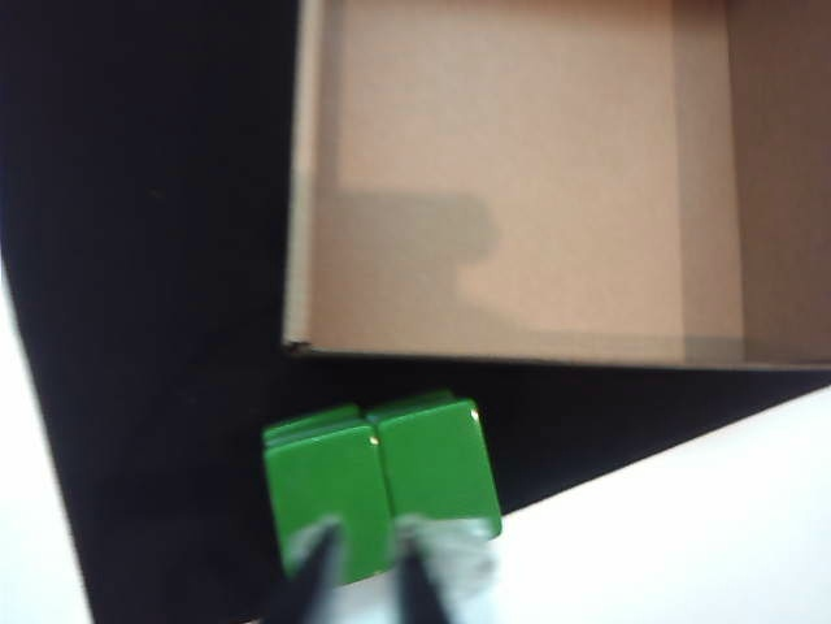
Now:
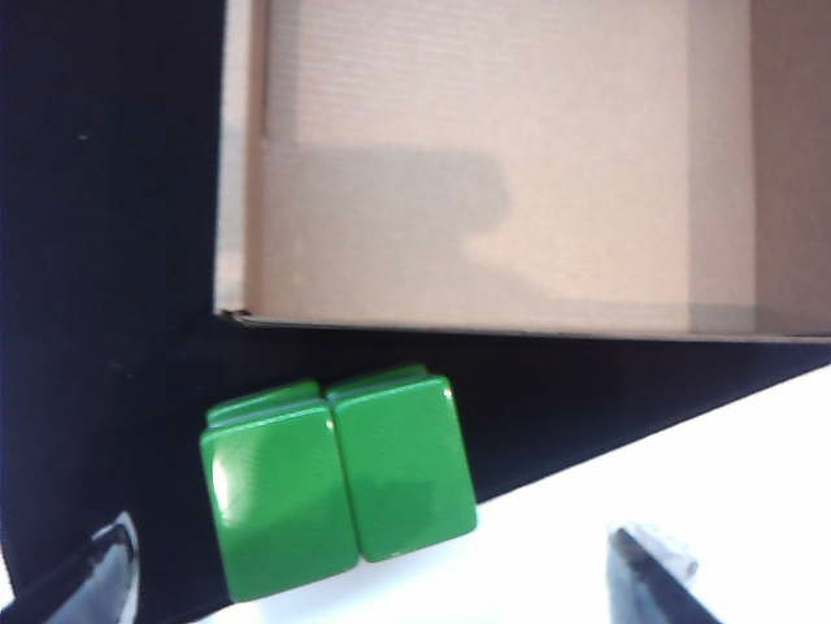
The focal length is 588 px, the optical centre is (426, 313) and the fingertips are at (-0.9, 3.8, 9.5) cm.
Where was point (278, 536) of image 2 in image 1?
[331, 538]
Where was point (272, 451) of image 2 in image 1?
[325, 465]
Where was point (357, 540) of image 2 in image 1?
[398, 543]
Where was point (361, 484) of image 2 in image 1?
[401, 494]
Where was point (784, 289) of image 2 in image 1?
[769, 322]
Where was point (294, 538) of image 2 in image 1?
[344, 541]
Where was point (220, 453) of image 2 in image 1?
[281, 465]
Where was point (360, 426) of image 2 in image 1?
[399, 443]
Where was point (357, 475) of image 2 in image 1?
[397, 486]
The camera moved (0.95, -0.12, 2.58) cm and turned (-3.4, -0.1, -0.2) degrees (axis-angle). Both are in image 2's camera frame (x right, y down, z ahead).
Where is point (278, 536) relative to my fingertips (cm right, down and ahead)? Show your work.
Same point in image 1: (331, 538)
Lens distortion: small
Corrected for the turn = (331, 538) rotated by (3.4, 0.1, 0.2) degrees = (333, 498)
Parallax in x = 333 - 278 = 55 px
Pixels from centre = 333 - 426 = -93 px
Depth = (focal length * move right - pixels from centre * move ahead) / parallax = (588 * 0.95 - (-93) * 2.58) / 55 = (558.6 - (-239.94)) / 55 = 798.54 / 55 = 14.5 cm
Right of the camera = (x - centre x) * depth / focal length = (278 - 426) * 14.5 / 588 = -3.6 cm
Down from the camera = (y - centre y) * depth / focal length = (536 - 313) * 14.5 / 588 = 5.5 cm
From the fingertips = (right, down, depth) - fingertips = (-3.6, 5.5, 14.5) - (-0.9, 3.8, 9.5) = (-2.7, 1.7, 5.0) cm
Would closing now pinch that exact spot? no
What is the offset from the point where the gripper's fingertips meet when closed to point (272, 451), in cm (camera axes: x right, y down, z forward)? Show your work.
Same point in image 1: (325, 465)
Lens distortion: small
Corrected for the turn = (325, 465) rotated by (3.4, 0.1, 0.2) degrees = (327, 428)
Parallax in x = 327 - 272 = 55 px
Pixels from centre = 327 - 426 = -99 px
Depth = (focal length * move right - pixels from centre * move ahead) / parallax = (588 * 0.95 - (-99) * 2.58) / 55 = (558.6 - (-255.42)) / 55 = 814.02 / 55 = 14.8 cm
Right of the camera = (x - centre x) * depth / focal length = (272 - 426) * 14.8 / 588 = -3.9 cm
Down from the camera = (y - centre y) * depth / focal length = (451 - 313) * 14.8 / 588 = 3.5 cm
From the fingertips = (right, down, depth) - fingertips = (-3.9, 3.5, 14.8) - (-0.9, 3.8, 9.5) = (-3.0, -0.3, 5.3) cm
Would closing now pinch that exact spot? no
